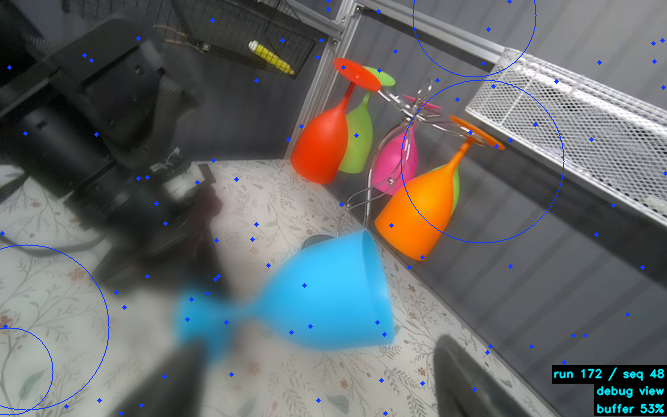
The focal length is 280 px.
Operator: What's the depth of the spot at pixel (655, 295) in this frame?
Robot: approx. 48.0 cm
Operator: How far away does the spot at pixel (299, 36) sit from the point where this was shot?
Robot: approx. 66.8 cm
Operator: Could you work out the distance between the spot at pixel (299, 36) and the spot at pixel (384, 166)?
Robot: approx. 39.4 cm
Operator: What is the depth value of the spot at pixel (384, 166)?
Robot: approx. 52.7 cm
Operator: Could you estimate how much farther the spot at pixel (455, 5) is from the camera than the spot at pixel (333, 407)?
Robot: approx. 20.8 cm
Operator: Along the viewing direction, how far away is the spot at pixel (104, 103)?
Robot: approx. 16.6 cm
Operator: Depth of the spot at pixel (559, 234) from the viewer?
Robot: approx. 54.4 cm
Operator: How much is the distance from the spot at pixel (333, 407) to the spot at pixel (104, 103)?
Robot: approx. 39.9 cm
